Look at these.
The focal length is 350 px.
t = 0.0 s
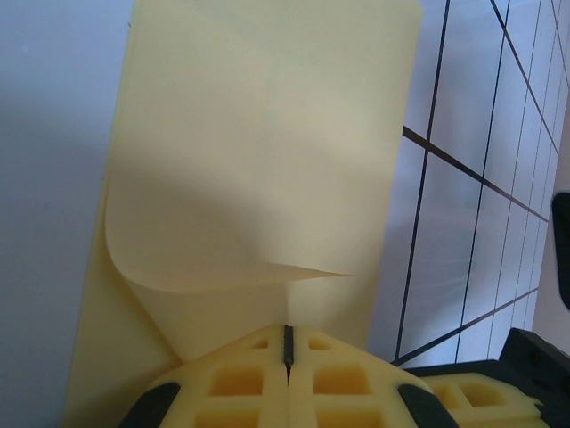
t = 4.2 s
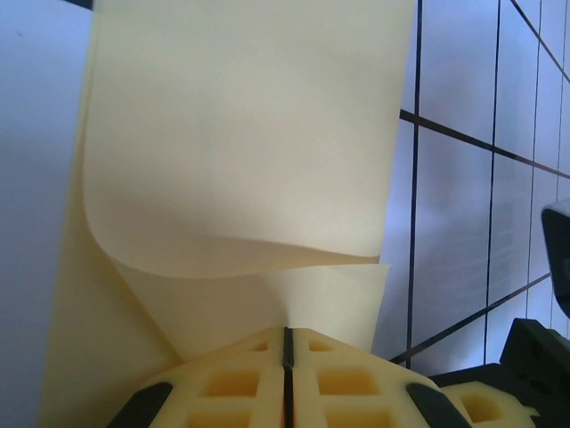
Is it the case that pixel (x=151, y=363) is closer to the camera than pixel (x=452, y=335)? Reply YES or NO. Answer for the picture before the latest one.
YES
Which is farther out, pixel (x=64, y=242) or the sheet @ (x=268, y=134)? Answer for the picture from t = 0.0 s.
The sheet @ (x=268, y=134) sits farther back.
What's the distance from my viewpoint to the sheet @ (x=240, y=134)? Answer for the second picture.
I'd say 0.088 meters.
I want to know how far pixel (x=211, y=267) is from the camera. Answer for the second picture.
Close to 0.084 meters.
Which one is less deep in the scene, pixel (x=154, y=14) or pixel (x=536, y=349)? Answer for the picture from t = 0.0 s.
Pixel (x=154, y=14) is closest.
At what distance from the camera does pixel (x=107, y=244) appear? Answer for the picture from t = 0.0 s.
Looks like 0.062 meters.
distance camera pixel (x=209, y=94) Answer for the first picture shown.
Around 0.074 meters.
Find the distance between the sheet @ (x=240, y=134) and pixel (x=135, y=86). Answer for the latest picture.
Estimated: 0.027 meters.
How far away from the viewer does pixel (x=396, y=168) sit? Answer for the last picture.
Depth: 0.139 meters.
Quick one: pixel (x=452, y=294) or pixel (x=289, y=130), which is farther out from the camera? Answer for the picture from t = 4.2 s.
I think pixel (x=452, y=294).
